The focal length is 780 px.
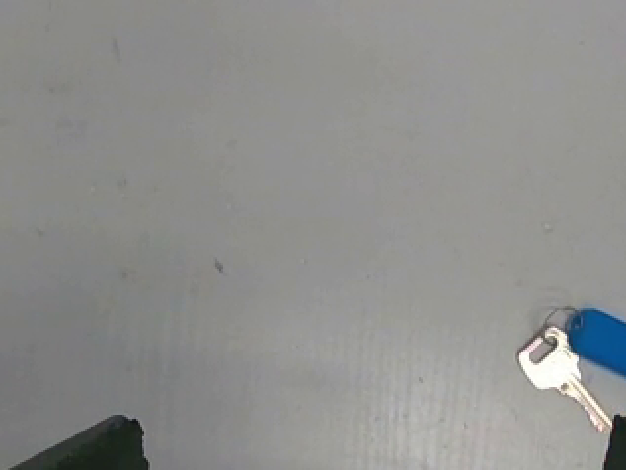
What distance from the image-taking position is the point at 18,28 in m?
0.306

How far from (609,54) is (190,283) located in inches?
7.96

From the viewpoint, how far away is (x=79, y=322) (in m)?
0.288

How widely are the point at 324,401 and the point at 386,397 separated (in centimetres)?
2.4

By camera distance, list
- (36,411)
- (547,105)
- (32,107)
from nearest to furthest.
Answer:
1. (36,411)
2. (32,107)
3. (547,105)

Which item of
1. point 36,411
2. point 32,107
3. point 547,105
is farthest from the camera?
point 547,105

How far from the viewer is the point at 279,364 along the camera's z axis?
29.4cm

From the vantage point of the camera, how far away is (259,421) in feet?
0.949

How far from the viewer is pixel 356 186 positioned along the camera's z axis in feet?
1.020

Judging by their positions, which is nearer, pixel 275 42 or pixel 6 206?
pixel 6 206

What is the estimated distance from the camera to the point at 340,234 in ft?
1.006

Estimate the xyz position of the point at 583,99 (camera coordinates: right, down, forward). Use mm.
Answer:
(115, -57, 330)

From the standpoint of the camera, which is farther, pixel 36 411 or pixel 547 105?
pixel 547 105

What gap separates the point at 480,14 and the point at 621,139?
0.079 metres

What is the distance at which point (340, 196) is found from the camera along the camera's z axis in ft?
1.015

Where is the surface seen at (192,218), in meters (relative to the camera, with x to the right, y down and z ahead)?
(-0.045, -0.006, 0.300)

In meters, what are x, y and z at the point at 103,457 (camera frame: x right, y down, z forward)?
(-0.034, 0.036, 0.125)

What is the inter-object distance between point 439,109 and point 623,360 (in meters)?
0.127

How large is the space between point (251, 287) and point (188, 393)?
0.047 m

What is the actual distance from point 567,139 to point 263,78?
12.8 centimetres

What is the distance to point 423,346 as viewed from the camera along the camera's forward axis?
302mm

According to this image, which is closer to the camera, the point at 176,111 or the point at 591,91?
the point at 176,111

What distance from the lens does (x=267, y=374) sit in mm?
293
